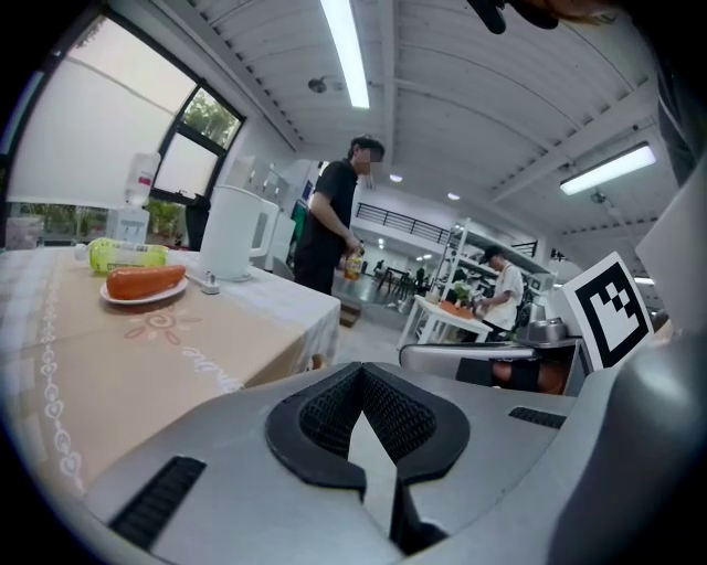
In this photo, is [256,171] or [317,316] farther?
[256,171]

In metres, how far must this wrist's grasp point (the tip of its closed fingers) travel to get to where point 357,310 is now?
2.521

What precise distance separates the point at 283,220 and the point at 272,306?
2.803m

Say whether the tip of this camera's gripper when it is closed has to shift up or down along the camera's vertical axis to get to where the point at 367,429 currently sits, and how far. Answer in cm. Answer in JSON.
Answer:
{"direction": "down", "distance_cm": 83.5}

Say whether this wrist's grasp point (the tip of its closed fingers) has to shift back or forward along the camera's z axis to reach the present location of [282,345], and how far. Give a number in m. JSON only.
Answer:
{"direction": "forward", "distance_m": 0.112}

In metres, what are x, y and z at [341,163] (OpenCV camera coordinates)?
(-0.090, -0.642, 0.791)

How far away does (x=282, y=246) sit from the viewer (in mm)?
2859

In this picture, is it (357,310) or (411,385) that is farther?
(357,310)

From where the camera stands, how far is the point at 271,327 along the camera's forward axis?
0.846 feet

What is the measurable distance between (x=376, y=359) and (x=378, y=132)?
3050 millimetres

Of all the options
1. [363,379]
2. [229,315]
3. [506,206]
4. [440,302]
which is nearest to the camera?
[363,379]

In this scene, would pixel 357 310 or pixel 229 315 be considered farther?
pixel 357 310

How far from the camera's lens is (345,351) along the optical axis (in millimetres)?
1647

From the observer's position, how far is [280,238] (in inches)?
107.16

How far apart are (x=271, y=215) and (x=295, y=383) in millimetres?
538

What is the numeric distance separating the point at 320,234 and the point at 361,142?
2.039 ft

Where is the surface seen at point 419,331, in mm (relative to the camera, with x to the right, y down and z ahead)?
(990, 804, 2591)

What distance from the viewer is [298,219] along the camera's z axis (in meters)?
3.197

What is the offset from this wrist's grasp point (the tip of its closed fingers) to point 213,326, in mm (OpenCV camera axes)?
(-217, 10, 84)

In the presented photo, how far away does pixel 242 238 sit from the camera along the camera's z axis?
406 mm

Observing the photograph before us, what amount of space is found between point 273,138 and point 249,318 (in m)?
3.322

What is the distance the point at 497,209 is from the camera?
2.296 m

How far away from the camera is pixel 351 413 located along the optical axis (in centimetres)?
8.8

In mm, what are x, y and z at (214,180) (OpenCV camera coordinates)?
(-2045, -1459, 1728)

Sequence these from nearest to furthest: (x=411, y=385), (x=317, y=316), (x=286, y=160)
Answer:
1. (x=411, y=385)
2. (x=317, y=316)
3. (x=286, y=160)

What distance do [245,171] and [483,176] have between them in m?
3.450

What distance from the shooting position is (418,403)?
61mm
